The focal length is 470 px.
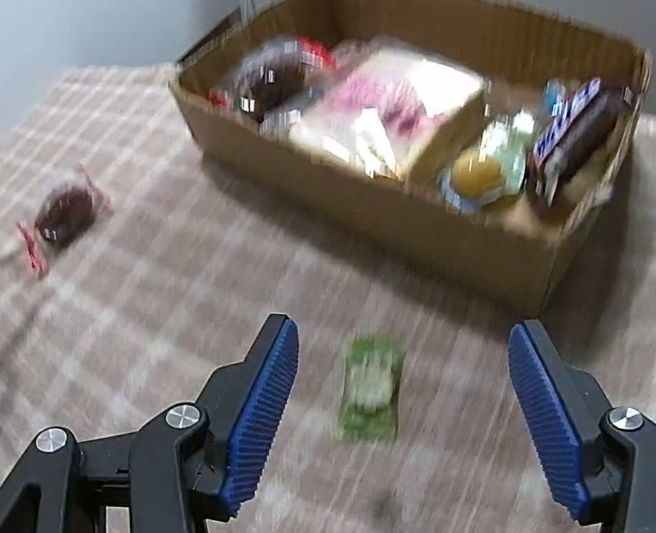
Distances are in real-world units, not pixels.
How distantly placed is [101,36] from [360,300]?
1.946 feet

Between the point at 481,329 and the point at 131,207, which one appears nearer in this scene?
the point at 481,329

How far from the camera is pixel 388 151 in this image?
231 millimetres

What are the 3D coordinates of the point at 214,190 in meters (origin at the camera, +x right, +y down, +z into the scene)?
(-0.075, -0.048, 0.297)

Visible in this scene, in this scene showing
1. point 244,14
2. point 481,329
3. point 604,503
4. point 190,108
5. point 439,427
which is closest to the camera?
point 604,503

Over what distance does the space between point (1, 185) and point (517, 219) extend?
45.9 cm

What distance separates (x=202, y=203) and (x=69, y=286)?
0.109 meters

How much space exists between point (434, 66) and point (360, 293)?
0.145 metres

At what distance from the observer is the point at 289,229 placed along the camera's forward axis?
0.264m

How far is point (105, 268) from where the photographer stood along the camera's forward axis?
0.280 meters

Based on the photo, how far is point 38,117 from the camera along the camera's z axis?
44.5cm

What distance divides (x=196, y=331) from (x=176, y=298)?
2.8 cm

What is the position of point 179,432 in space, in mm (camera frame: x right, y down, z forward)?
(-27, 30, 78)

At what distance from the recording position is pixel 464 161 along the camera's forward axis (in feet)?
0.750

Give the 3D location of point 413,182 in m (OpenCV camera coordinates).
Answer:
(0.042, -0.042, 0.227)

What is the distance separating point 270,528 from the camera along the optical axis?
0.562ft

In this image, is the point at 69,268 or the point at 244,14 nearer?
the point at 69,268

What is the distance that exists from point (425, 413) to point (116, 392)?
0.157m

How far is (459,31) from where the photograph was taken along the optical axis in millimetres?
284

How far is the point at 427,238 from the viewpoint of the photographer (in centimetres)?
19.5

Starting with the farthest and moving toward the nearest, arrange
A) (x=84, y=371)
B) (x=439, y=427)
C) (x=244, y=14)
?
(x=244, y=14), (x=84, y=371), (x=439, y=427)

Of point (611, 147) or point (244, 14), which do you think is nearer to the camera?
point (611, 147)

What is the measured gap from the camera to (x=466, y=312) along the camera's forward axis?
0.209 metres
